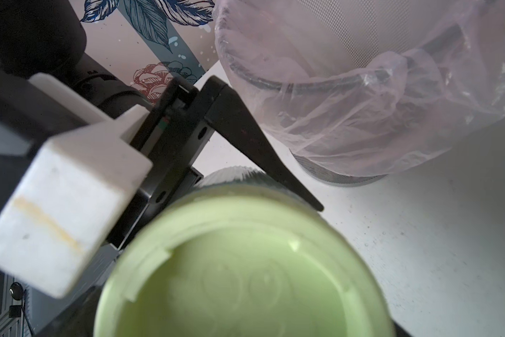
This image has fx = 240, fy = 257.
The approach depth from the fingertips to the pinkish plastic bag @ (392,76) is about 4.1 inches.
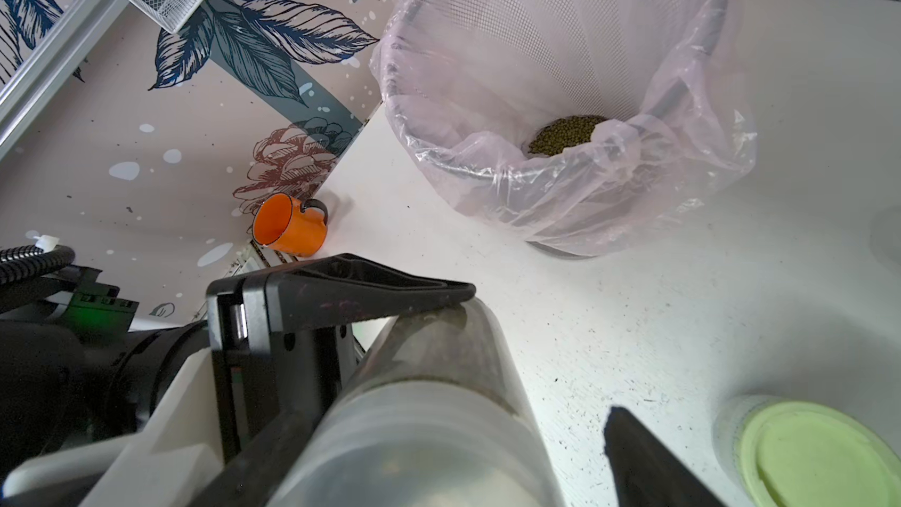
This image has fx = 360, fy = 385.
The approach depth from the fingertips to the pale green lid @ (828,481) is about 2.7 inches.
